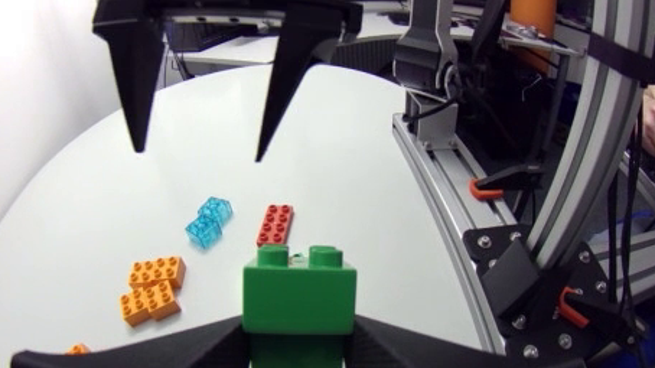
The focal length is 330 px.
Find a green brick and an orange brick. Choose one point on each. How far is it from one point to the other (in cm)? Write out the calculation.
Green brick: at (299, 293), depth: about 9.3 cm
Orange brick: at (134, 315), depth: about 31.0 cm
Difference across the image: about 18.4 cm
Depth difference = 31.0 - 9.3 = 21.7 cm
Distance = sqrt(difference across the image^2 + depth difference^2) = sqrt(18.4^2 + 21.7^2) = 28.5 cm
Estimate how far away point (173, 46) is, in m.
1.224
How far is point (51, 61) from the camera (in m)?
0.705
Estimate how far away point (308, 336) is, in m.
0.099
